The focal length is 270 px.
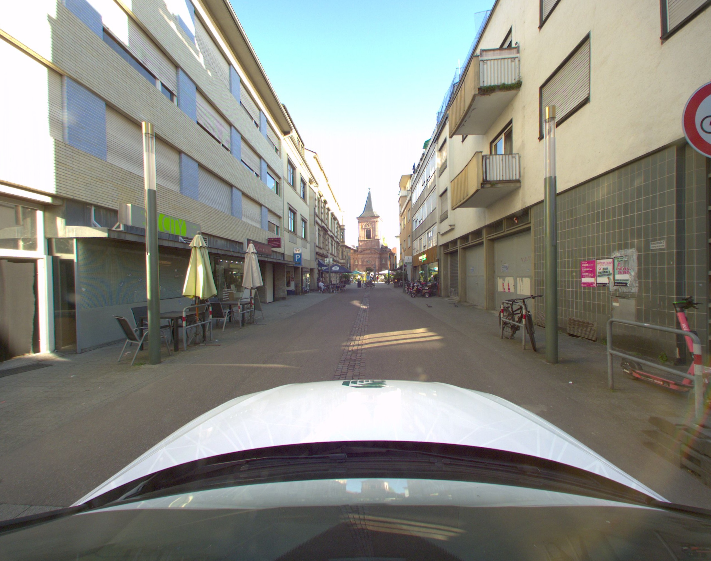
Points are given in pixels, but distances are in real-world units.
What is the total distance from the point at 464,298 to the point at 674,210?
11.1 m

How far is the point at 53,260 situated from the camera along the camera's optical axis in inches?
221

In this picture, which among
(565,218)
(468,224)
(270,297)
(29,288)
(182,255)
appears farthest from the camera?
(270,297)

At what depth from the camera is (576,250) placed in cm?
651

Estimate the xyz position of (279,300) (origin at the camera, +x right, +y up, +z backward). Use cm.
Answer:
(-589, -154, -1938)

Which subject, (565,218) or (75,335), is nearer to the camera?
(75,335)

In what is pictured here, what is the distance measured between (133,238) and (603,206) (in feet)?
34.6

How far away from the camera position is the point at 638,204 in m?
4.98

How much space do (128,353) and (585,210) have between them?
1059 cm

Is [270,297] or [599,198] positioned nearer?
[599,198]

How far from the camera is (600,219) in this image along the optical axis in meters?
5.81

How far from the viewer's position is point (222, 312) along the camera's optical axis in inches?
315

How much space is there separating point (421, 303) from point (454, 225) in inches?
193

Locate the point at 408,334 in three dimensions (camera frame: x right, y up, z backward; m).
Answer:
(1.31, -1.49, -7.24)

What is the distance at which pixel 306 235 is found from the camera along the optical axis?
27.1 metres

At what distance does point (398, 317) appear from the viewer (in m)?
10.3

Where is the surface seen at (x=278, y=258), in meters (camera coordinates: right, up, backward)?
(-4.99, 1.20, -16.26)

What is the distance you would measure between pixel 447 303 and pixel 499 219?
6.02m

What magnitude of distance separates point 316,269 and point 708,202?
29196 millimetres

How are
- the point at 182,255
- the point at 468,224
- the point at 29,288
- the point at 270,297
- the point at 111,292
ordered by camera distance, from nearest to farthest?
the point at 29,288
the point at 111,292
the point at 182,255
the point at 468,224
the point at 270,297

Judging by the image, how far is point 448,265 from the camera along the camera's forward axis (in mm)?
18816

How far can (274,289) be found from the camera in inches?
762

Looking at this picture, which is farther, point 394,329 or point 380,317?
point 380,317
